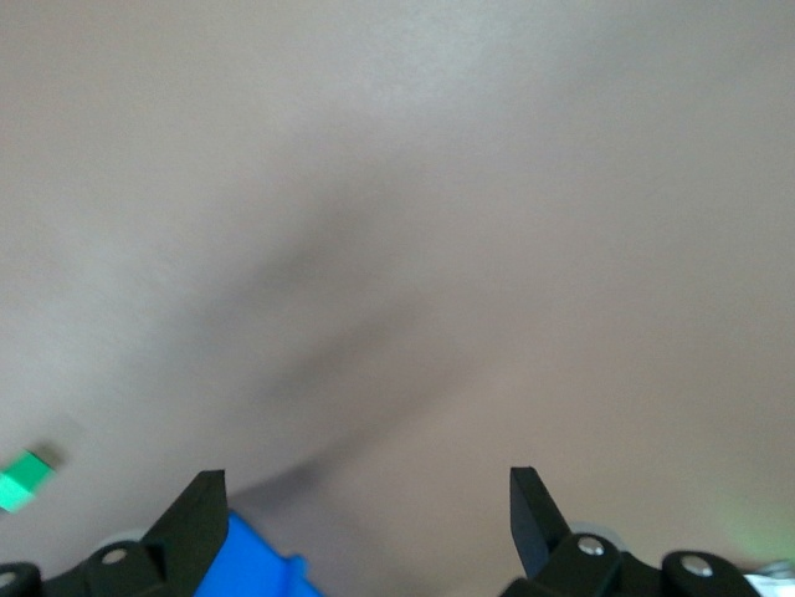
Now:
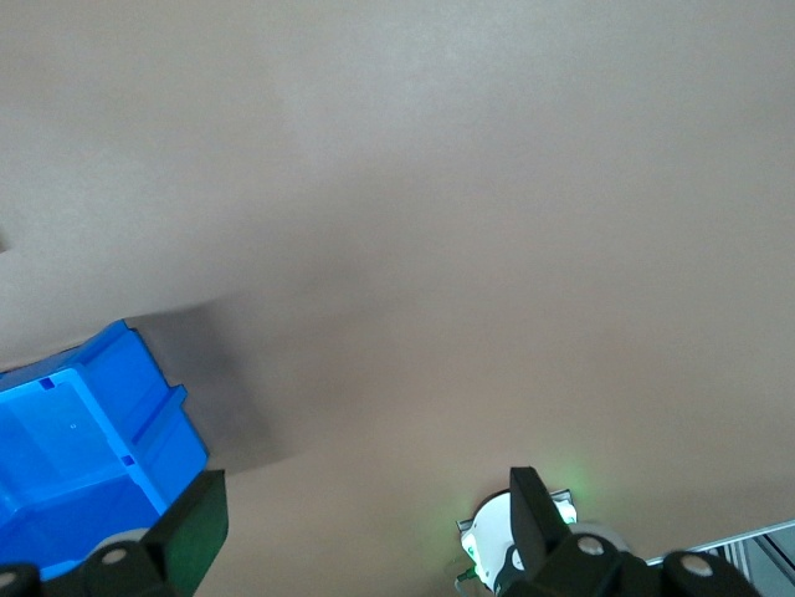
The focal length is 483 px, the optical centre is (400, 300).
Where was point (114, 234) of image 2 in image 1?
[179, 416]
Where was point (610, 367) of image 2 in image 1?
out of view
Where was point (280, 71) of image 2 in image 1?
[326, 182]
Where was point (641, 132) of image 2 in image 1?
out of view
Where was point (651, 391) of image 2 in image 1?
out of view
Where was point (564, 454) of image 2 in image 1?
[768, 523]
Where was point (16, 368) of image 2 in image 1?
hidden
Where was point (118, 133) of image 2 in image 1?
[154, 306]
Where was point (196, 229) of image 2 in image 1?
[271, 387]
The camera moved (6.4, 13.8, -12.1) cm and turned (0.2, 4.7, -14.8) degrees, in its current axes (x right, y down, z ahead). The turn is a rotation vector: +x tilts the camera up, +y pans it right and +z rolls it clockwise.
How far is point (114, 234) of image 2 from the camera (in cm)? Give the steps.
Match in image 1: (179, 416)
Lens distortion: small
With the camera's turn undone = (179, 416) rotated by (-0.2, -4.7, 14.8) degrees = (105, 355)
Shift in y = 355 - 234 = 121 px
Pixels from centre = 355 - 300 = 55 px
Depth = (focal length * move down - pixels from centre * move ahead) / shift = (483 * 13.8 - 55 * (-12.1)) / 121 = (6665.4 - (-665.5)) / 121 = 7330.9 / 121 = 60.6 cm
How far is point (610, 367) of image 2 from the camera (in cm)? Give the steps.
Match in image 1: out of view, so can't triangulate
Depth by eye: about 68.2 cm
